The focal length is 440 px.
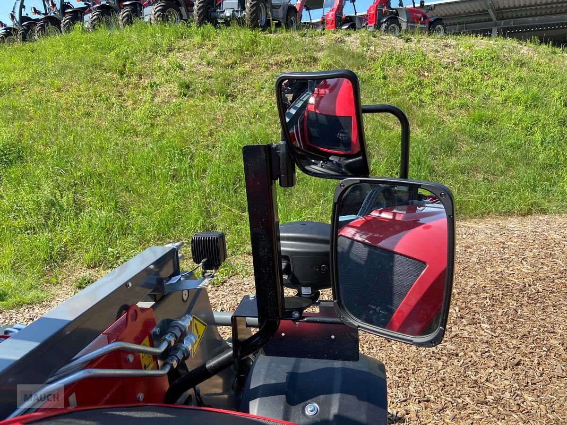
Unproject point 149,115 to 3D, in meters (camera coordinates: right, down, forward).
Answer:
(-2.58, -1.87, 8.38)

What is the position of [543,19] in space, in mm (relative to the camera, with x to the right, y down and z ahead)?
(15250, -11337, 25625)

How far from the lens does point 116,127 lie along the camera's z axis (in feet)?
25.9

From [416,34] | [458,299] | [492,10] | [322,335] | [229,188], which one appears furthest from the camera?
[492,10]

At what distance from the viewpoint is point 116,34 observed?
1109 cm

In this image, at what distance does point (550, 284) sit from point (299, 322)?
349 centimetres

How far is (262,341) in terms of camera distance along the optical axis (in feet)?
4.58

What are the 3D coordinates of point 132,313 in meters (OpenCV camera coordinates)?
(-0.44, 0.29, 1.27)

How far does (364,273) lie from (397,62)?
33.0ft

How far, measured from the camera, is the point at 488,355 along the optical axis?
310 cm

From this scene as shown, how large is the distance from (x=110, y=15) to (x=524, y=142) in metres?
12.7

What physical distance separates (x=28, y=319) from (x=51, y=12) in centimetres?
1675

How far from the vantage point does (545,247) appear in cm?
477

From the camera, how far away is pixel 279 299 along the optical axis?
132cm

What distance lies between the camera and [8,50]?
11.8m

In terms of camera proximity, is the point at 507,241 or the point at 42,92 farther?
the point at 42,92

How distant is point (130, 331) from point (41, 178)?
607 cm

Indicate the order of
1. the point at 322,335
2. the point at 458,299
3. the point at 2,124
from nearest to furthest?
the point at 322,335 < the point at 458,299 < the point at 2,124

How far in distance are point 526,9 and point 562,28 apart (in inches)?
104

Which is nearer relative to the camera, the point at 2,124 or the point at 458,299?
the point at 458,299

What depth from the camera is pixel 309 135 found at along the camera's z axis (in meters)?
1.25

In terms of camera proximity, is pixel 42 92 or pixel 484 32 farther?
pixel 484 32

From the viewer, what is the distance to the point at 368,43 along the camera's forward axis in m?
11.0
